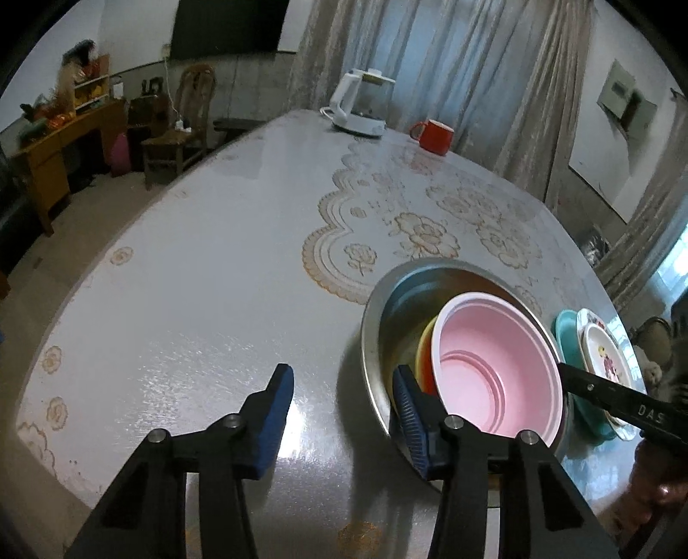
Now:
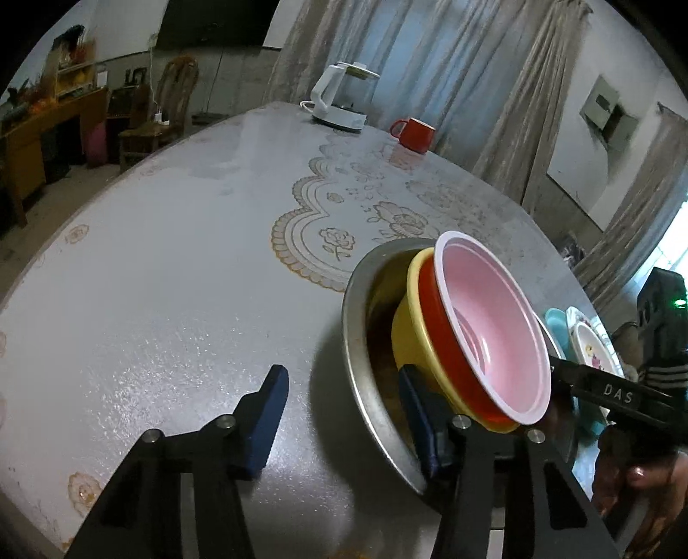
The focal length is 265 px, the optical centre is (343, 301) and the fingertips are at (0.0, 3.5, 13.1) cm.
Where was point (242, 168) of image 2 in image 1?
[268, 185]
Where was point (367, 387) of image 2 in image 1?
[379, 393]
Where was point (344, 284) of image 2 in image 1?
[366, 297]
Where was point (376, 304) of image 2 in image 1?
[392, 318]
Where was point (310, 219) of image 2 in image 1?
[336, 237]
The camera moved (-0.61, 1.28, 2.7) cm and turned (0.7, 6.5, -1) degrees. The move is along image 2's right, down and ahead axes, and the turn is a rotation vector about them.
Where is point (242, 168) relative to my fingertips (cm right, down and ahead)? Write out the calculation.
Same point in image 1: (268, 185)
Lens distortion: too large to triangulate
Estimated depth ≈ 26.5 cm
Right of the camera ≈ -11.7 cm
Down from the camera ≈ -15.5 cm
Offset = (right, down, depth) − fingertips = (-11.7, -15.5, 26.5) − (0.0, 3.5, 13.1) = (-11.7, -19.0, 13.4) cm
Between the fingers? no
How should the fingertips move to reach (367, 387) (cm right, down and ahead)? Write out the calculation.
Same point in image 1: (379, 393)
Lens distortion: small
With the camera's turn undone = (379, 393) rotated by (-0.7, -6.5, 1) degrees = (347, 396)
Disparity in x = 347 − 367 = -20 px
Pixels from centre = 347 − 343 = 4 px
Depth = (focal length × move right − pixels from centre × move ahead) ÷ disparity = (265 × (-0.61) − 4 × 2.7) ÷ (-20) = (-161.65 − 10.8) ÷ (-20) = -172.45 ÷ (-20) = 8.6 cm
Right of the camera = (x − centre x) × depth ÷ focal length = (367 − 343) × 8.6 ÷ 265 = 0.8 cm
Down from the camera = (y − centre y) × depth ÷ focal length = (387 − 301) × 8.6 ÷ 265 = 2.8 cm
Offset = (right, down, depth) − fingertips = (0.8, 2.8, 8.6) − (0.0, 3.5, 13.1) = (0.8, -0.7, -4.5) cm
Between the fingers? maybe
